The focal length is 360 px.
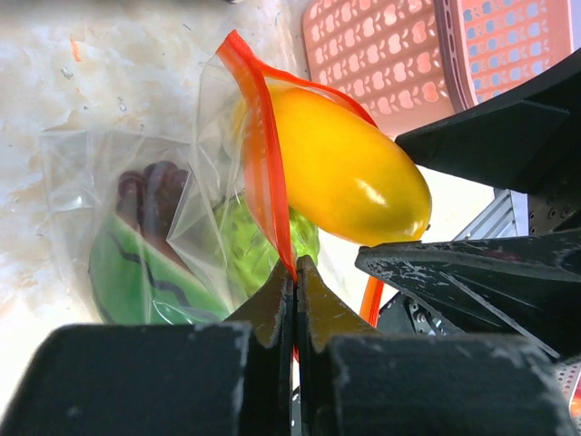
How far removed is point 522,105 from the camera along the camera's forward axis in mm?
161

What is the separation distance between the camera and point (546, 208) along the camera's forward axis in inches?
6.79

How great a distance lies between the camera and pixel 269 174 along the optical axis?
0.13 metres

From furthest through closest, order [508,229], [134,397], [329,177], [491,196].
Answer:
[508,229] > [491,196] > [329,177] > [134,397]

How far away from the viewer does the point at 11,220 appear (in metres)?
0.22

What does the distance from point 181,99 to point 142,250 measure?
5.21 inches

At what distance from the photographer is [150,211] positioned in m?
0.26

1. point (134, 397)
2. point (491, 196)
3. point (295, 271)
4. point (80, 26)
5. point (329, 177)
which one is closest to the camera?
point (134, 397)

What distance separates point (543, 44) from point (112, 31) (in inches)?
18.44

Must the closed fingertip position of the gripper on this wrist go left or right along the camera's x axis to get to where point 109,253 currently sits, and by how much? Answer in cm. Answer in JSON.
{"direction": "left", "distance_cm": 13.2}

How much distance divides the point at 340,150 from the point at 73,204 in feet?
0.64

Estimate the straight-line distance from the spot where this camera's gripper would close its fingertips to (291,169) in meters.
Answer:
0.04

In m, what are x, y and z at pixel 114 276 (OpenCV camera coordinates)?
(-0.123, 0.040, 0.241)

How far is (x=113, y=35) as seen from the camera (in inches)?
10.28

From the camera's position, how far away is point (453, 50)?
23.8 cm

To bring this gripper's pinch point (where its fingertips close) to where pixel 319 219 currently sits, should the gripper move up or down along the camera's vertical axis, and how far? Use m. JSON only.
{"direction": "up", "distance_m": 0.019}

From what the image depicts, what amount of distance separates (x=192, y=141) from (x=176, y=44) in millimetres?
80

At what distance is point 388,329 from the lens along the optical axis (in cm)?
46.8

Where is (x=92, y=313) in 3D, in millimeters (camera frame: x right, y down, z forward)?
(-146, 69, 253)

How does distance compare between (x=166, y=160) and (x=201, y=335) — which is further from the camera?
(x=166, y=160)

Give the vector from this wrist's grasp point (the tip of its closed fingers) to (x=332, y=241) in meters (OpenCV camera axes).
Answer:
(0.042, 0.007, 0.257)

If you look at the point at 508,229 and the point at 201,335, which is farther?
the point at 508,229

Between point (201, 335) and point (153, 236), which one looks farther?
point (153, 236)

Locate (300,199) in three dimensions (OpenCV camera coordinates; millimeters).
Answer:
(3, -9, 172)

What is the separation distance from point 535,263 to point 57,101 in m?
0.29

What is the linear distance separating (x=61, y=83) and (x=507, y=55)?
0.49 m

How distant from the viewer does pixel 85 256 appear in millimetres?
250
